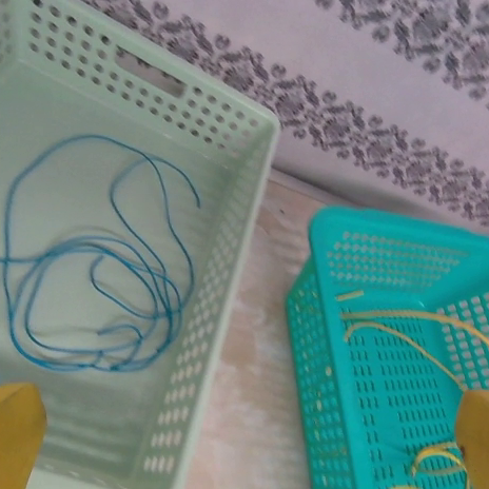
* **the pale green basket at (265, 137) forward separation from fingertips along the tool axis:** 33.6 cm
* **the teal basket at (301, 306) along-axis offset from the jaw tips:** 23.6 cm
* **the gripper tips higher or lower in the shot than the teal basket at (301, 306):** lower
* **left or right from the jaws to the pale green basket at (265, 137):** right
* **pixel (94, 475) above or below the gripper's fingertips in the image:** below
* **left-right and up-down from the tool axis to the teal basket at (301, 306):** 4.5 cm to the right; 12.5 cm down
